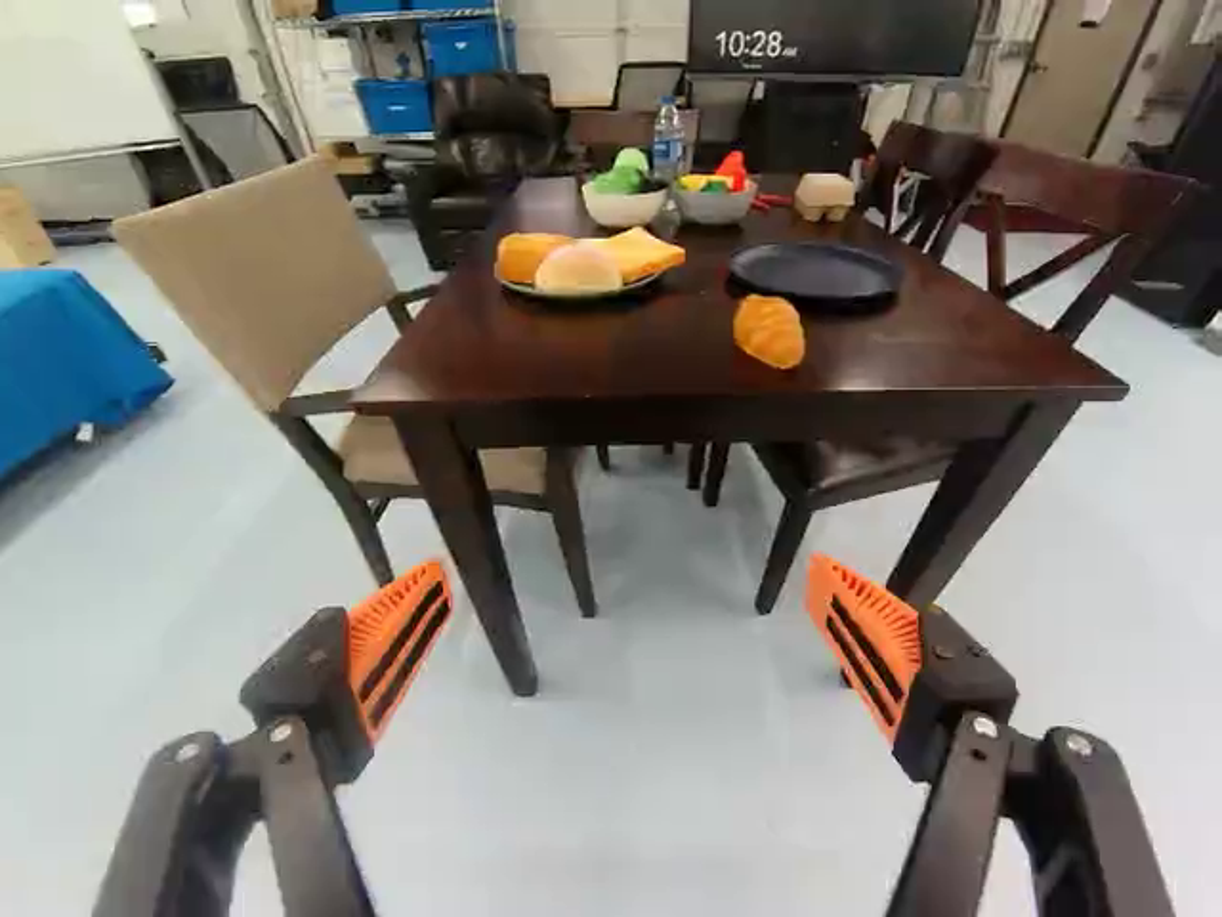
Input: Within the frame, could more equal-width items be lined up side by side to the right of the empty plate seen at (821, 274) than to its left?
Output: No.
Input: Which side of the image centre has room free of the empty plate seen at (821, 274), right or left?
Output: Left.
